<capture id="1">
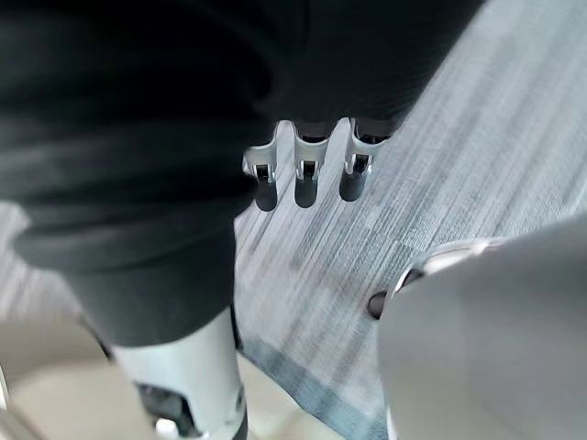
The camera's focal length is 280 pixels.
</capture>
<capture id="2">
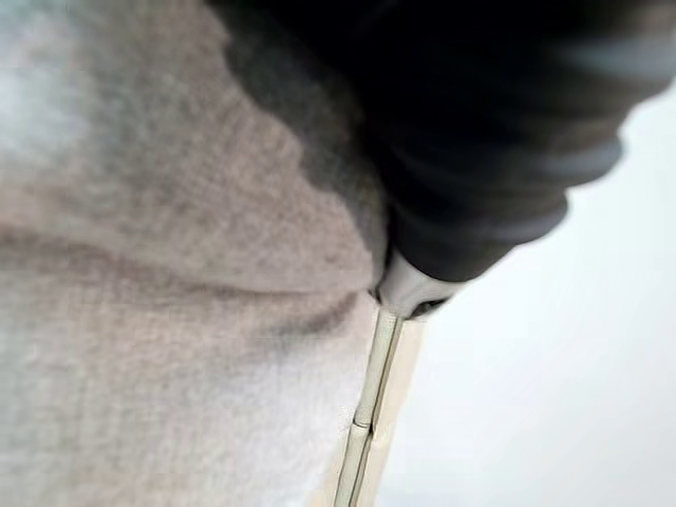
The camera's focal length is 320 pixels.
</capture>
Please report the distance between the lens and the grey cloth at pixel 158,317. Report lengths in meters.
0.065

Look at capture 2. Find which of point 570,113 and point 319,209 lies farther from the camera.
point 319,209

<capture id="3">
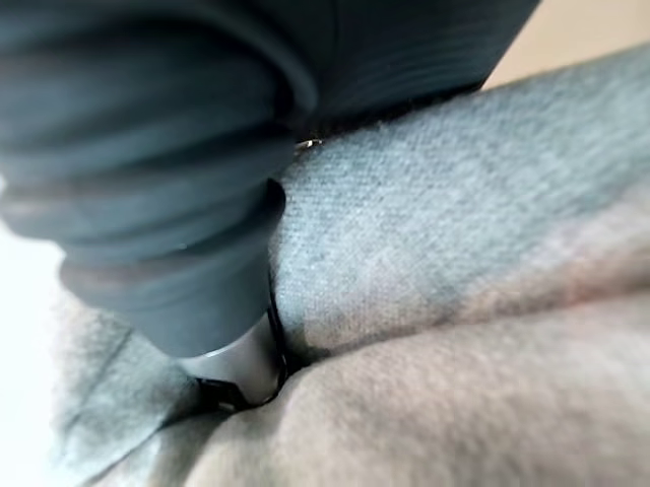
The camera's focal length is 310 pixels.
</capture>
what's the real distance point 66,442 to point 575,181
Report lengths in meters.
0.121

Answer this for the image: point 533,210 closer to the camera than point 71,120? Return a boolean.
False

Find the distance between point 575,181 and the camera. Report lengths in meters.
0.061

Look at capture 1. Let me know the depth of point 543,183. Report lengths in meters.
0.491

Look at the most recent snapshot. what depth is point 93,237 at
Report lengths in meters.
0.049

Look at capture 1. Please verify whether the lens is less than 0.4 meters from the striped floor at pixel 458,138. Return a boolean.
False

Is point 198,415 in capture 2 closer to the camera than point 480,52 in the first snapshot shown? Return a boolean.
True

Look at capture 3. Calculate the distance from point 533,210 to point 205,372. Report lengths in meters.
0.080

